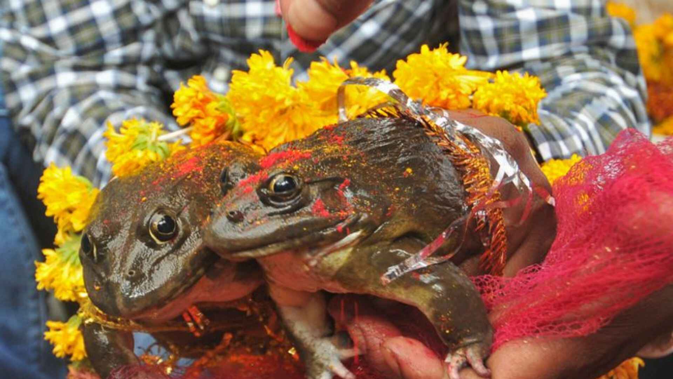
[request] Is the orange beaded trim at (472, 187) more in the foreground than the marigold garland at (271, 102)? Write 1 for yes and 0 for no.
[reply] 1
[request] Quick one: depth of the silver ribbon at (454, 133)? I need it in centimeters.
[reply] approx. 47.9cm
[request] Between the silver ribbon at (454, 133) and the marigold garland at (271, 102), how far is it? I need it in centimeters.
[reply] approx. 10.8cm
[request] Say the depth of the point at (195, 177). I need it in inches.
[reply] approx. 18.9in
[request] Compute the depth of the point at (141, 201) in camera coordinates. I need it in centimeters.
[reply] approx. 47.2cm
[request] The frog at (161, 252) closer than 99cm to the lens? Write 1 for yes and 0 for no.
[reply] 1
